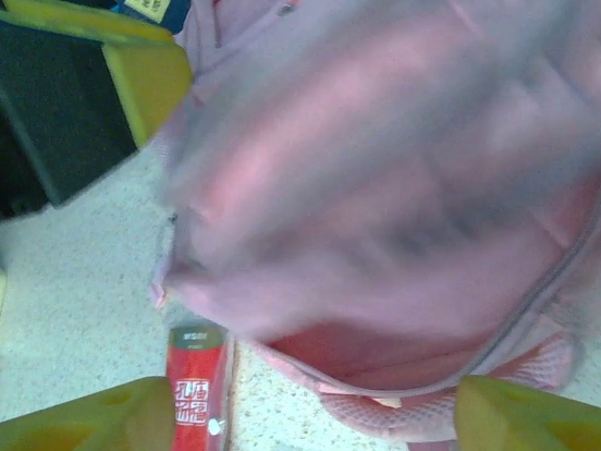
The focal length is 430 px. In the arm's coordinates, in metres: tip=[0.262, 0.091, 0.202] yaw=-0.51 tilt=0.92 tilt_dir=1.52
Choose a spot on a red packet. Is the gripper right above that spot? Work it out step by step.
Red packet: at (200, 346)
Going straight down, the gripper lands at: (481, 390)
Offset right in the image ≈ -0.220 m
Offset up in the image ≈ 0.036 m
Image right, in the arm's axes = (cos(yaw), sin(yaw)) = (cos(-0.51), sin(-0.51)) = (0.873, -0.488)
Image up, in the arm's axes = (-sin(yaw), cos(yaw)) = (0.488, 0.873)
Move = offset right × image right + offset up × image up = -0.220 × (0.873, -0.488) + 0.036 × (0.488, 0.873) = (-0.174, 0.139) m
Target = tip + move = (0.262, 0.091) + (-0.174, 0.139) = (0.088, 0.230) m
Length of the move = √((-0.174)² + 0.139²) = 0.223 m
Lined up (within 0.02 m)? 0.223 ≥ 0.02, so no
